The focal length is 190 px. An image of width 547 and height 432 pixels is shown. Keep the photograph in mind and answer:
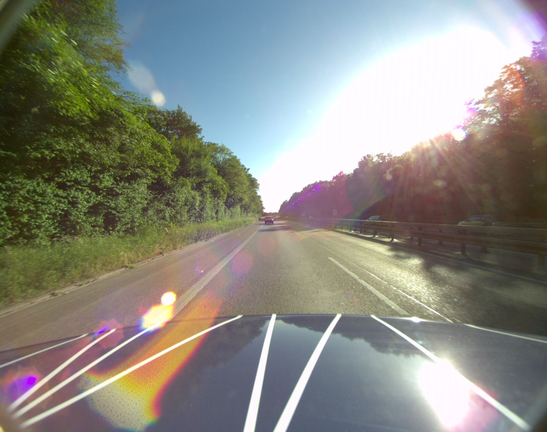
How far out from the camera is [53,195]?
720cm

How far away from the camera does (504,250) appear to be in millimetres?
5370

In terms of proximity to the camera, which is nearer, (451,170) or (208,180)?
(208,180)

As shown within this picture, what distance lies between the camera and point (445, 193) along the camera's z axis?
24186 millimetres

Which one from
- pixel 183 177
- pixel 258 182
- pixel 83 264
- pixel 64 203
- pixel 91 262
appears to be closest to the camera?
pixel 83 264

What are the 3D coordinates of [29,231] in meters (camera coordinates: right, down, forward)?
(-8.01, 0.44, 6.27)

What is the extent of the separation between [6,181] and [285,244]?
1060 cm

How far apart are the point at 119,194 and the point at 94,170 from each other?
1393 millimetres

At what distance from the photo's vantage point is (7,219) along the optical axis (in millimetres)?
6044

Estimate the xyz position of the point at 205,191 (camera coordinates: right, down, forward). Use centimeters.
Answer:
(-758, -288, 2095)

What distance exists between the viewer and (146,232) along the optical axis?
9042 millimetres

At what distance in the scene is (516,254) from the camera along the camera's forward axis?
5.07 meters

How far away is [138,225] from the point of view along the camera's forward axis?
11446mm

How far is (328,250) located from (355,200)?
44.3m

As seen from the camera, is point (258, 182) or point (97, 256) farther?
point (258, 182)

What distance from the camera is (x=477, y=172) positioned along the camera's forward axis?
2284 centimetres

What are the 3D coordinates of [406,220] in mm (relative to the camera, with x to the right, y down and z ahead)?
(19959, 345, 29009)

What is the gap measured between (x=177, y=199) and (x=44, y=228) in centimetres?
859

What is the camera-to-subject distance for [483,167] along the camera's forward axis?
20.0 metres

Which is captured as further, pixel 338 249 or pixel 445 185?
pixel 445 185

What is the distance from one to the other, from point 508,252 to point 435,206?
94.4ft

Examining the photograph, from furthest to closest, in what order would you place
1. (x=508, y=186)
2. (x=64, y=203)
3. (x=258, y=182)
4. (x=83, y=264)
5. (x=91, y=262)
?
(x=258, y=182) > (x=508, y=186) > (x=64, y=203) > (x=91, y=262) > (x=83, y=264)

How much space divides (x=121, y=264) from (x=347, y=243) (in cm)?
1015
